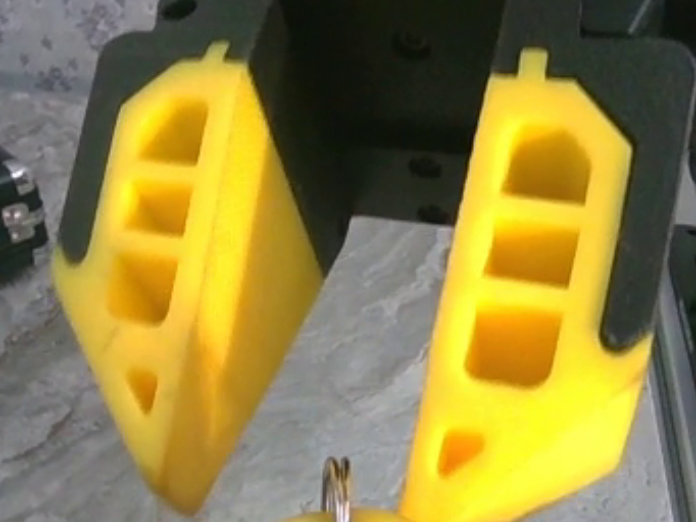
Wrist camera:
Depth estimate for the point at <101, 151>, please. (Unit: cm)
12.0cm.
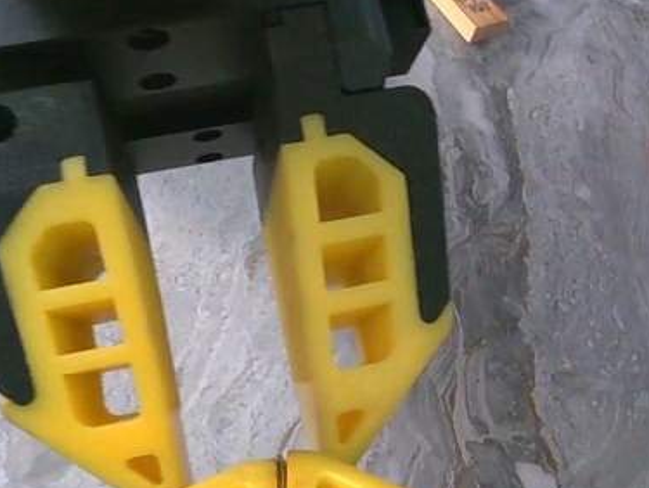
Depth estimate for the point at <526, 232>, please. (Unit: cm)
38.5cm.
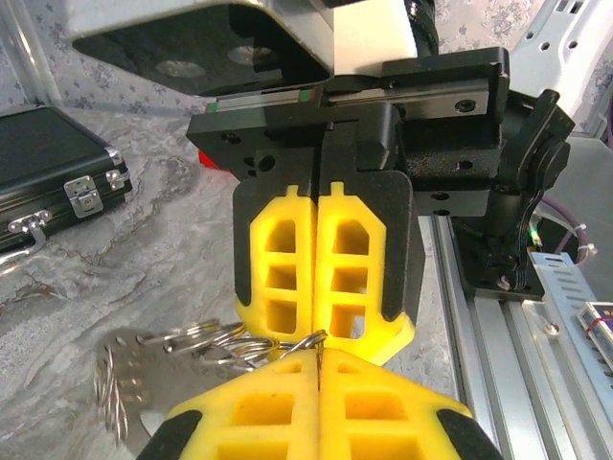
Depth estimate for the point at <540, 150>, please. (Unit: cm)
30.3cm.
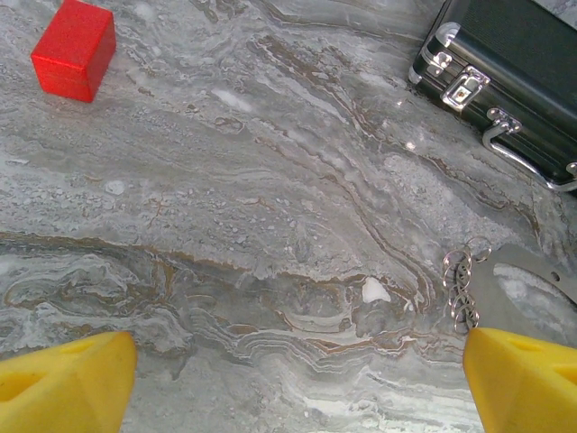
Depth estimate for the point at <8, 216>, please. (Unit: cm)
18.8cm.
